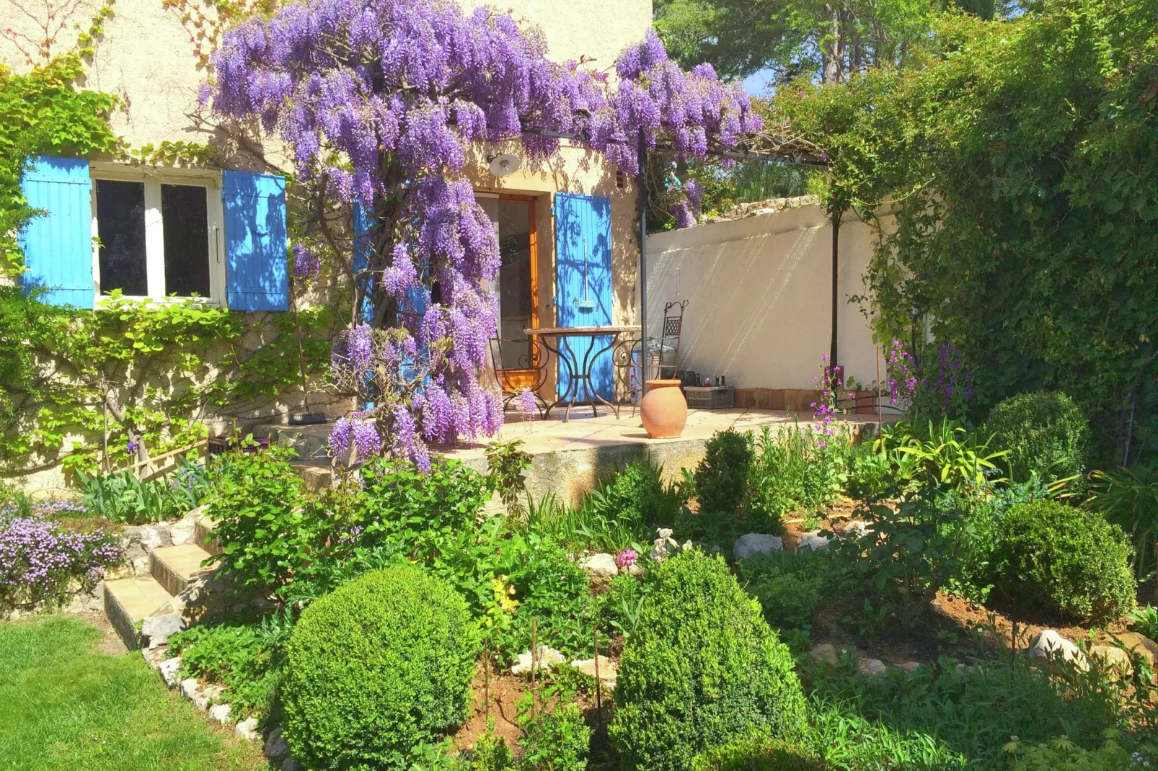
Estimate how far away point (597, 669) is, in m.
2.771
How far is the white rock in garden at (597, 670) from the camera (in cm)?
316.0
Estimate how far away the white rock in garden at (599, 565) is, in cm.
395.7
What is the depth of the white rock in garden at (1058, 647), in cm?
312.5
